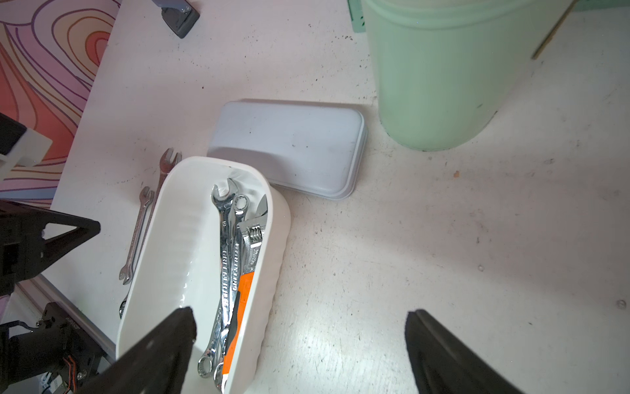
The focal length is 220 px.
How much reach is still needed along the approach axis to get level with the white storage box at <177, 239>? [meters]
0.181 metres

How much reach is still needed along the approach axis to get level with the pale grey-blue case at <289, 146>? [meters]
0.191 metres

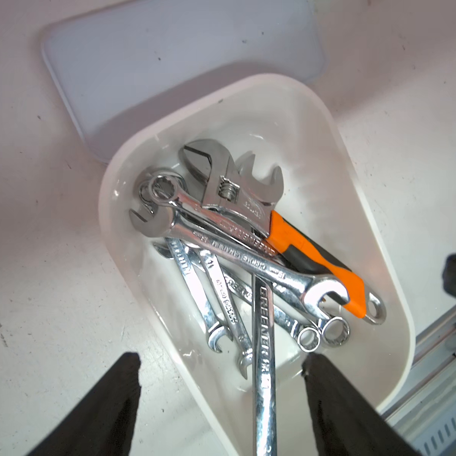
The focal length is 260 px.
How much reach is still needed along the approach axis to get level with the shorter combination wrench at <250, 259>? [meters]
0.097 metres

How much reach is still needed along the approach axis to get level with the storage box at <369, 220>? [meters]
0.107 metres

